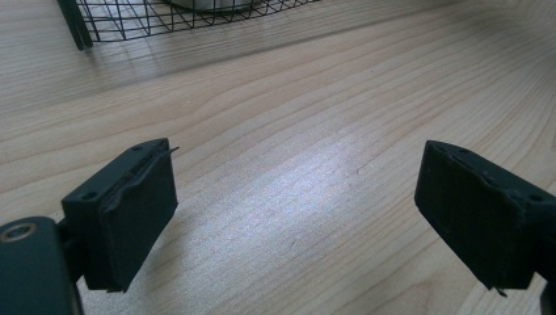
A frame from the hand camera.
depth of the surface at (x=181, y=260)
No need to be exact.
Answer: That's 4 inches.
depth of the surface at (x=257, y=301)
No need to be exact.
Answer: That's 4 inches.
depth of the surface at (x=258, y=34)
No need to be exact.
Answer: That's 8 inches.
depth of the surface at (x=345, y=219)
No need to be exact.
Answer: That's 5 inches.
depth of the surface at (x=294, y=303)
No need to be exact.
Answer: That's 4 inches.
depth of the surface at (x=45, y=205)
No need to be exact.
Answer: That's 4 inches.
